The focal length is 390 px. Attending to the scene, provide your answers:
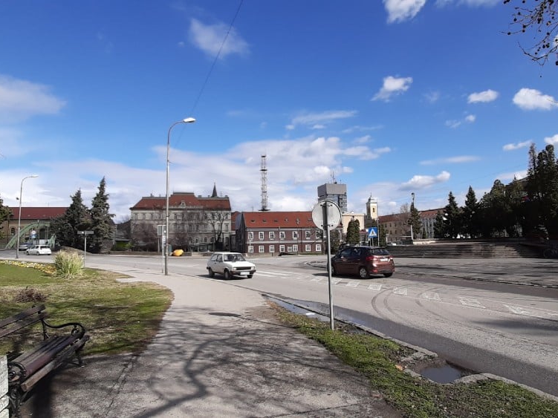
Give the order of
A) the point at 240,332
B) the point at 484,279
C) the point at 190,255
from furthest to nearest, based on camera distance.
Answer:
the point at 190,255 > the point at 484,279 > the point at 240,332

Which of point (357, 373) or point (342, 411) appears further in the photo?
point (357, 373)

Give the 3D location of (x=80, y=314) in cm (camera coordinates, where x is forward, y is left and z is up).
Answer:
(937, 484, -257)

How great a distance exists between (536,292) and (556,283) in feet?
9.85

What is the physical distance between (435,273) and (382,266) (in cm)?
429

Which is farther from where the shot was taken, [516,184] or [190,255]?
[190,255]

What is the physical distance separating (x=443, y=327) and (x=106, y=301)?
936cm

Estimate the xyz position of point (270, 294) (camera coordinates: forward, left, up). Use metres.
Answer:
(14.43, 0.34, -3.19)

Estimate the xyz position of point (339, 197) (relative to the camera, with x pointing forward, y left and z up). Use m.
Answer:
(72.80, -11.38, 2.21)

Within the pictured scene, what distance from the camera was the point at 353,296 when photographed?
43.7 feet

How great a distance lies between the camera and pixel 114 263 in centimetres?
3792

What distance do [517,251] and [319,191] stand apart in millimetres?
28474

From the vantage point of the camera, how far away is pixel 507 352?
637 cm

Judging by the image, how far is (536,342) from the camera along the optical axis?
6.92 metres

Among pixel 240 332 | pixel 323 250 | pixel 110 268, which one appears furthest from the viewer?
pixel 323 250

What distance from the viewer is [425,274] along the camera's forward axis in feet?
70.3

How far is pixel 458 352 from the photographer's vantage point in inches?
252

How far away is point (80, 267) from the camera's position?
20.7 meters

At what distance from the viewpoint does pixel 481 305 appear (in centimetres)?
1097

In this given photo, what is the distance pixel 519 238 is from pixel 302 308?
39.8 meters

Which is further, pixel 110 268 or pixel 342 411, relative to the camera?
pixel 110 268

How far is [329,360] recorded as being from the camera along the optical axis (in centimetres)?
563

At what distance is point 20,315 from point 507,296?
1327 cm
